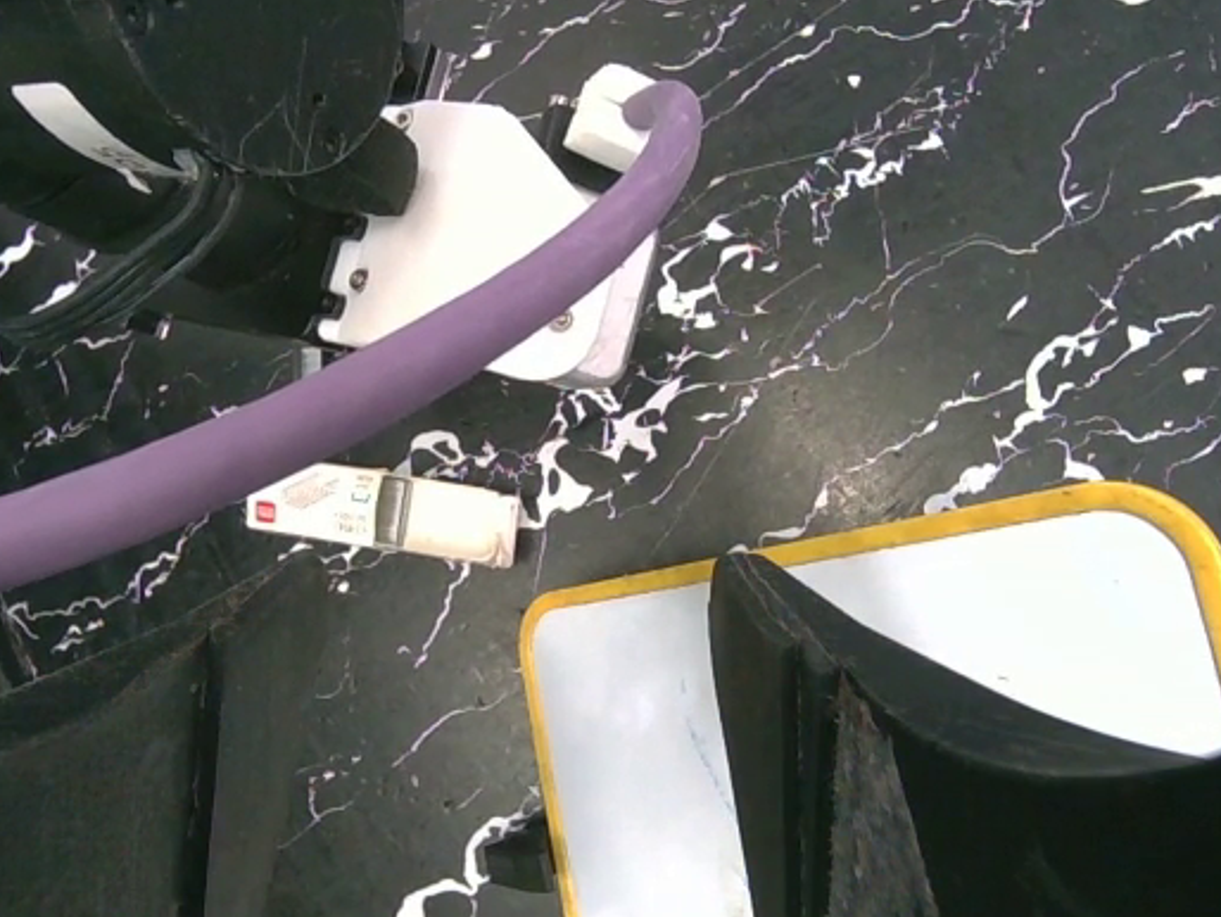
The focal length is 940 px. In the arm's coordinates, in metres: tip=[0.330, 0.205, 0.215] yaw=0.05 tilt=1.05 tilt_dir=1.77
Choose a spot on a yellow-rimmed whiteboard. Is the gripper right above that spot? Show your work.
Yellow-rimmed whiteboard: at (1082, 599)
Going straight down, the gripper lands at: (518, 570)
Gap right in the image ≈ 0.101 m
Gap up in the image ≈ -0.005 m
Image right, in the arm's axes = (cos(yaw), sin(yaw)) = (cos(0.05), sin(0.05)) = (0.999, 0.050)
Image up, in the arm's axes = (-sin(yaw), cos(yaw)) = (-0.050, 0.999)
Move = gap right × image right + gap up × image up = 0.101 × (0.999, 0.050) + (-0.005) × (-0.050, 0.999) = (0.101, 0.000) m
Goal = tip + move = (0.330, 0.205) + (0.101, 0.000) = (0.431, 0.205) m
Distance to move = √(0.101² + 0.000²) = 0.101 m
Lined up (within 0.02 m)? 0.101 ≥ 0.02, so no
